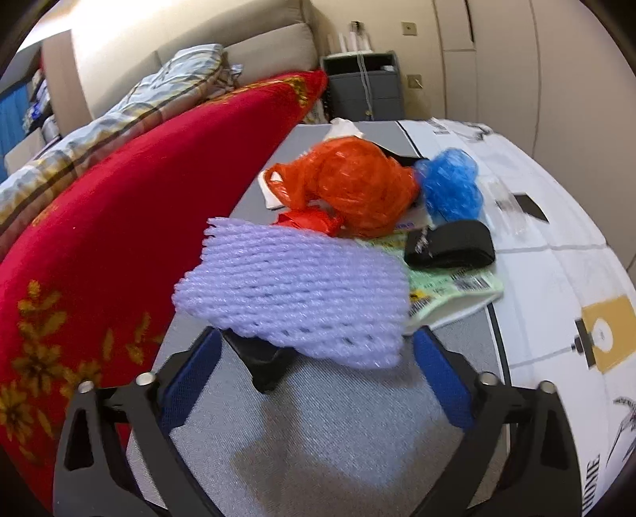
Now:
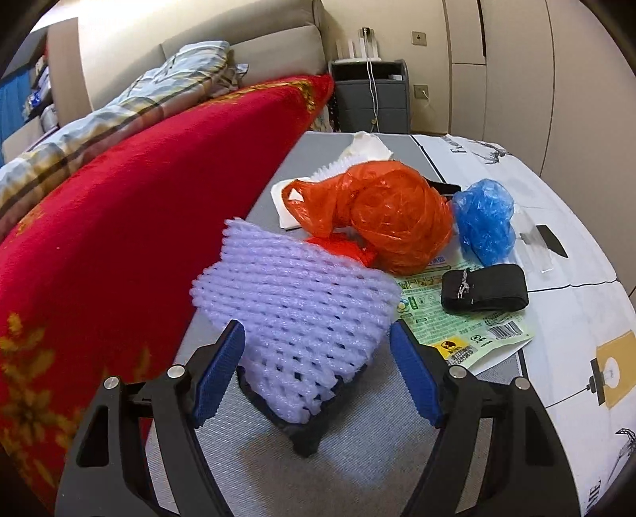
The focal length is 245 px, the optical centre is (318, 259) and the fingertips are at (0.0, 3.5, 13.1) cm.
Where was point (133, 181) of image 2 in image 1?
[136, 175]
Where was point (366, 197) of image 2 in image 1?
[327, 169]
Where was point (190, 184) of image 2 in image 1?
[186, 176]
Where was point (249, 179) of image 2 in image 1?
[241, 170]
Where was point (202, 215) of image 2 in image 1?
[198, 203]
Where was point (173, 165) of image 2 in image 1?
[170, 161]
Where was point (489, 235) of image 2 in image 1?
[456, 199]
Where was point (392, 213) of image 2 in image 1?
[347, 179]
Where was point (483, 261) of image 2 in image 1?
[451, 223]
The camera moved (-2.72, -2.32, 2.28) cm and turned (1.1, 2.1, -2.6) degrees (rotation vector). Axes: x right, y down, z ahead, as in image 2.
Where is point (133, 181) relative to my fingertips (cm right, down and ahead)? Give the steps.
In image 1: (136, 175)
Lens distortion: too large to triangulate
Estimated depth ≈ 14.8 cm
Right of the camera ≈ -14.9 cm
Down from the camera ≈ -6.2 cm
Offset = (right, down, depth) − fingertips = (-14.9, -6.2, 14.8) − (0.0, 3.5, 13.1) = (-14.9, -9.7, 1.7) cm
Is that point where the fingertips would close? no
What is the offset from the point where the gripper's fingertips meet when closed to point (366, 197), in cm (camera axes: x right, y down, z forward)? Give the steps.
In image 1: (327, 169)
Lens distortion: small
Without the rotation = (327, 169) rotated by (-1.1, -2.1, 2.6) degrees = (322, 175)
Parallax in x = 322 − 366 = -44 px
Pixels from centre = 322 − 318 = 4 px
Depth = (focal length × move right − pixels from centre × move ahead) ÷ parallax = (245 × (-2.72) − 4 × 2.28) ÷ (-44) = (-666.4 − 9.12) ÷ (-44) = -675.52 ÷ (-44) = 15.4 cm
Right of the camera ≈ 3.1 cm
Down from the camera ≈ -4.0 cm
Offset = (right, down, depth) − fingertips = (3.1, -4.0, 15.4) − (0.0, 3.5, 13.1) = (3.1, -7.5, 2.3) cm
Is that point where the fingertips would close? no
